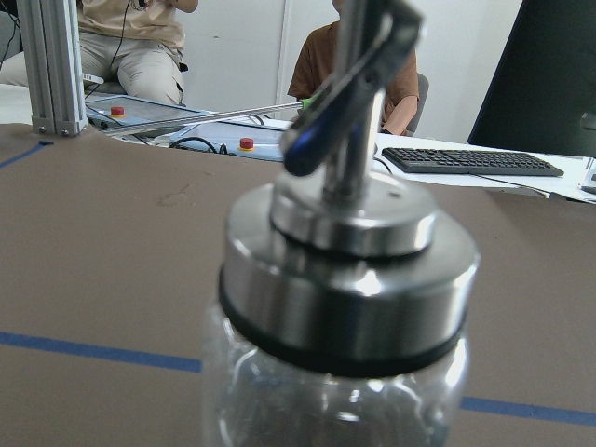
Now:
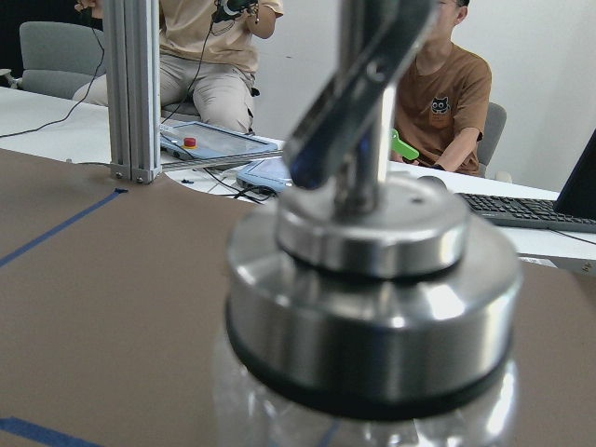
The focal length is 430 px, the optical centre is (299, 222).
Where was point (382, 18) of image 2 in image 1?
moved
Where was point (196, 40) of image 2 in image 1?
[116, 15]
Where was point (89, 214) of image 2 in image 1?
[13, 163]
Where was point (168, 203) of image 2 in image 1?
[97, 152]
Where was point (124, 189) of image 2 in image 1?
[49, 141]
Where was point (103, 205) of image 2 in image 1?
[27, 156]
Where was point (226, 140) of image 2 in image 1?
[156, 109]
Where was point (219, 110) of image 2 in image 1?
[146, 85]
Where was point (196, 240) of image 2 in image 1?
[129, 180]
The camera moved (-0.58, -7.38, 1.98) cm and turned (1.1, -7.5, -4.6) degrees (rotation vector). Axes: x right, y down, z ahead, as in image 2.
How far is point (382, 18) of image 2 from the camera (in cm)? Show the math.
In image 1: it moved, so can't triangulate
Depth by eye ~ 14.1 cm
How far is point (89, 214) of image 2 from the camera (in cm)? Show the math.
In image 1: (13, 163)
Lens distortion: small
Without the rotation = (13, 163) rotated by (-1.1, 7.5, 4.6) degrees = (93, 156)
Parallax in y = 156 - 214 = -58 px
Pixels from centre = 156 - 222 = -66 px
Depth = (focal length * move down - pixels from centre * move ahead) / parallax = (430 * (-7.38) - (-66) * 1.98) / (-58) = (-3173.4 - (-130.68)) / (-58) = -3042.72 / (-58) = 52.5 cm
